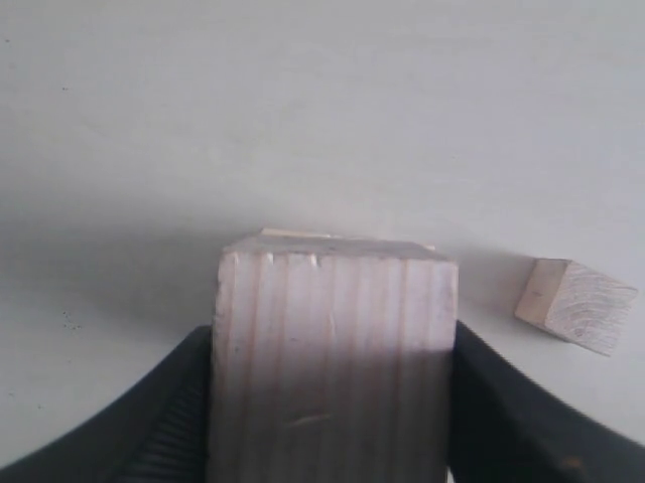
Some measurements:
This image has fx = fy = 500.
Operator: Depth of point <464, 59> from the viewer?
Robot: 318 millimeters
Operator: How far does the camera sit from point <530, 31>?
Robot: 317 millimeters
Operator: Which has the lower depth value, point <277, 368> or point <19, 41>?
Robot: Point <277, 368>
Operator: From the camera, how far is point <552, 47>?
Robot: 316 millimeters
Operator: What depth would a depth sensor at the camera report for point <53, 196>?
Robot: 313 millimeters
